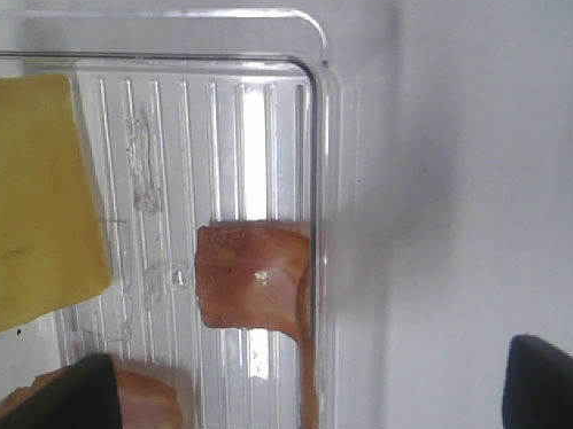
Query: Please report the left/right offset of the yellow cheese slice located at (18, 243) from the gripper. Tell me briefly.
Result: For the yellow cheese slice located at (18, 243): 9.9 cm left.
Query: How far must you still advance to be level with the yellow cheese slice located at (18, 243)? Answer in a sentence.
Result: It's 9.2 cm.
